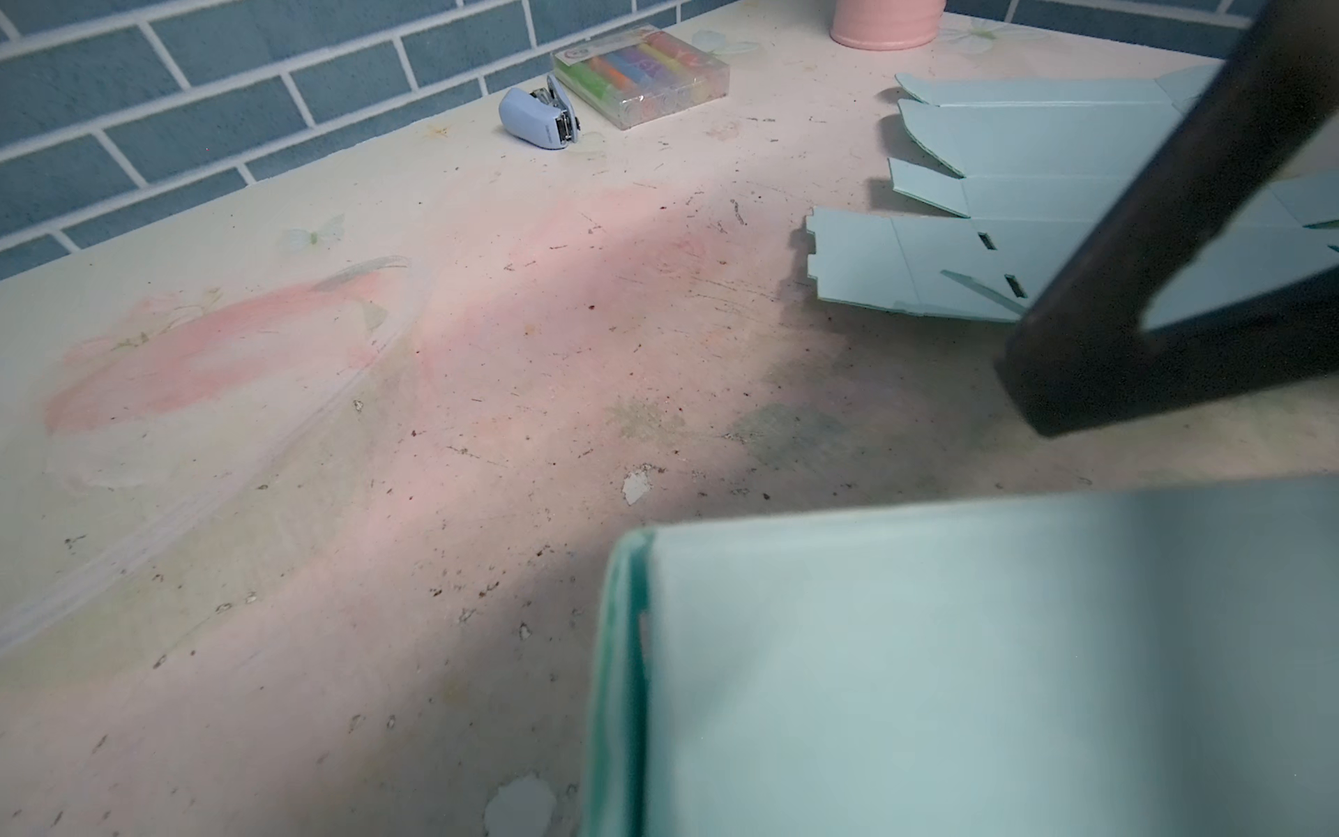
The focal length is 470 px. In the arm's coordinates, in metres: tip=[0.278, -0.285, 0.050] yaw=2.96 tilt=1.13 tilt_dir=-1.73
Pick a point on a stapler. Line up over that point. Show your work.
Stapler: at (534, 119)
Going straight down, the gripper lands at: (657, 761)
Gap right in the picture ~ -0.079 m
Gap up in the picture ~ 0.372 m
Picture right, in the arm's axes = (cos(yaw), sin(yaw)) = (cos(2.96), sin(2.96)) = (-0.984, 0.181)
Picture up, in the arm's axes = (-sin(yaw), cos(yaw)) = (-0.181, -0.984)
Move = gap right * picture right + gap up * picture up = -0.079 * (-0.984, 0.181) + 0.372 * (-0.181, -0.984) = (0.010, -0.380) m
Target = tip + move = (0.278, -0.285) + (0.010, -0.380) = (0.288, -0.665) m
Length of the move = sqrt(0.010**2 + (-0.380)**2) = 0.380 m
Lined up to begin with (within 0.02 m)? 0.380 >= 0.02, so no
